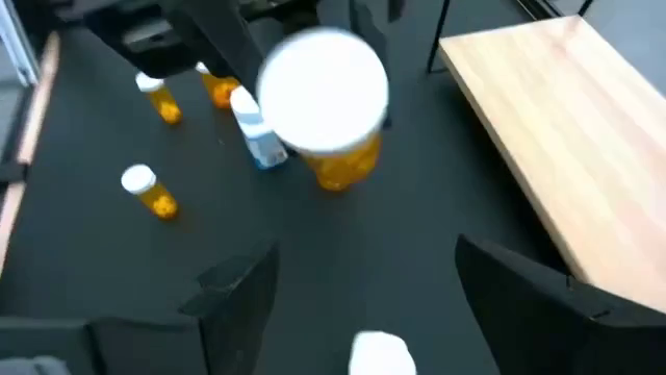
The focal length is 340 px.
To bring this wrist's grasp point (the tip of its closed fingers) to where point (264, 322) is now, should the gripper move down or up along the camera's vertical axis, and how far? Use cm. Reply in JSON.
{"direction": "down", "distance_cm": 1.8}

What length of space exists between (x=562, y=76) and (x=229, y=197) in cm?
39.4

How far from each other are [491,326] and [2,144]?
550mm

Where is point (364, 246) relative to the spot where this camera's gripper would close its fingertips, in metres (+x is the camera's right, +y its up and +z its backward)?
(0.019, -0.037, -0.221)

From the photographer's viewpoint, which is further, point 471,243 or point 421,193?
point 421,193

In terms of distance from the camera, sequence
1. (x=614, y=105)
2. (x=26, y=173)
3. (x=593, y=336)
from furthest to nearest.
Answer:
(x=26, y=173)
(x=614, y=105)
(x=593, y=336)

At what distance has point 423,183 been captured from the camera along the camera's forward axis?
365 millimetres

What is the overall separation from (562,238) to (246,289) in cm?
30.0

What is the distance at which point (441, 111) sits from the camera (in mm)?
415

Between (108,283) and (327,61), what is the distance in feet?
1.042

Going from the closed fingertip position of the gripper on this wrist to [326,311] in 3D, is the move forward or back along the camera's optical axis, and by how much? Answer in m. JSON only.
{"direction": "forward", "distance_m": 0.191}

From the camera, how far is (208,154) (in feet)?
1.277

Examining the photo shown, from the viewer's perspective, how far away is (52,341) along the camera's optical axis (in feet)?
0.114

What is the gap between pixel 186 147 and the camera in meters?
0.395

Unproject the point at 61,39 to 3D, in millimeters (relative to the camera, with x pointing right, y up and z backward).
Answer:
(-409, 225, -501)

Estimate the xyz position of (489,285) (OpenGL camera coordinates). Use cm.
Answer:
(4.0, -2.5, -8.6)

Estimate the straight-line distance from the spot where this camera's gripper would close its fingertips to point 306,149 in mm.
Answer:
38

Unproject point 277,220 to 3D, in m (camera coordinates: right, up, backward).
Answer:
(-0.059, -0.032, -0.347)

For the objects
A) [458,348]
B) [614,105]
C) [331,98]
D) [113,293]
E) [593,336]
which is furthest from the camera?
[614,105]

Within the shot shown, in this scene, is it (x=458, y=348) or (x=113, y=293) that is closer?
(x=458, y=348)

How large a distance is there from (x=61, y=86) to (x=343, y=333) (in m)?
0.487

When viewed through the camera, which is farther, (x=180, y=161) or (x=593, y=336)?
(x=180, y=161)

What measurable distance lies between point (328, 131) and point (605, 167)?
32.9 cm

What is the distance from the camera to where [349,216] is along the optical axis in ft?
1.139

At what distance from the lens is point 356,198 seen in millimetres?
357

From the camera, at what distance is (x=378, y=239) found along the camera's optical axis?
1.096 ft

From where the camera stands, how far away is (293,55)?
12.5 cm
